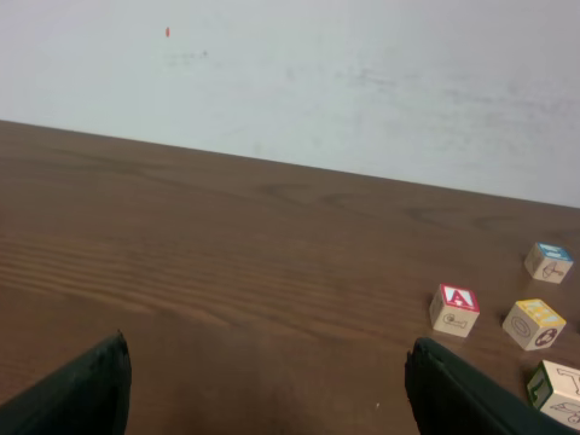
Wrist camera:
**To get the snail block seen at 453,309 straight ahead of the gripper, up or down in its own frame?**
The gripper should go down.

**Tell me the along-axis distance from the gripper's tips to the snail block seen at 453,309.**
Roughly 7.4 inches ahead of the tips.

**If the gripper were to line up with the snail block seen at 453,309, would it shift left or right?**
Right, judging by the image.

